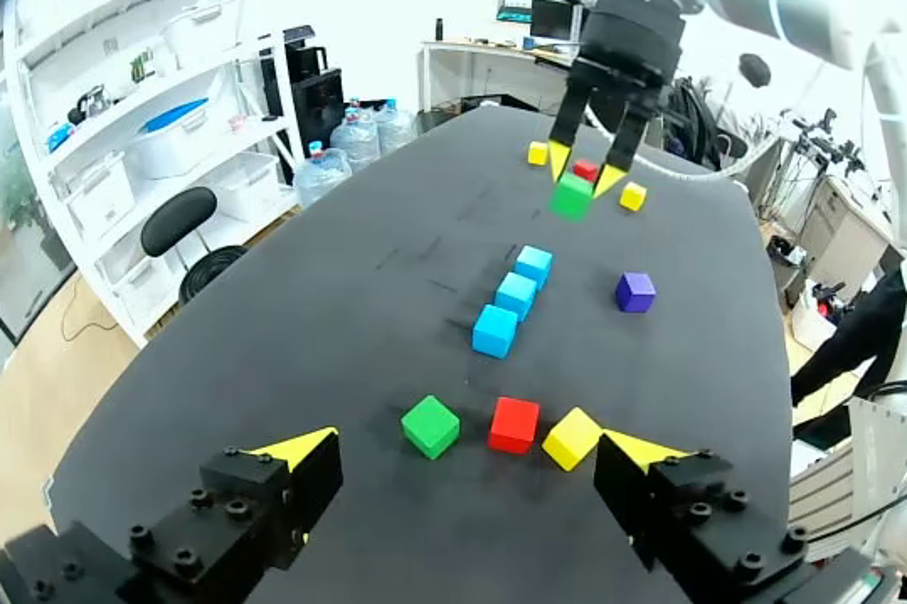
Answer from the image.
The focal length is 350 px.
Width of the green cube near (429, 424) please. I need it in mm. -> 37 mm
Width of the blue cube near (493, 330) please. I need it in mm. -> 35 mm
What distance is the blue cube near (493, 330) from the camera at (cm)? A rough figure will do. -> 29 cm
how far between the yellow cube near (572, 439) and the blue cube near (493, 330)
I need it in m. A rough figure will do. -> 0.11 m
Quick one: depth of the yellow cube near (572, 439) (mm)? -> 225 mm
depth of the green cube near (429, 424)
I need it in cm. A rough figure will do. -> 23 cm
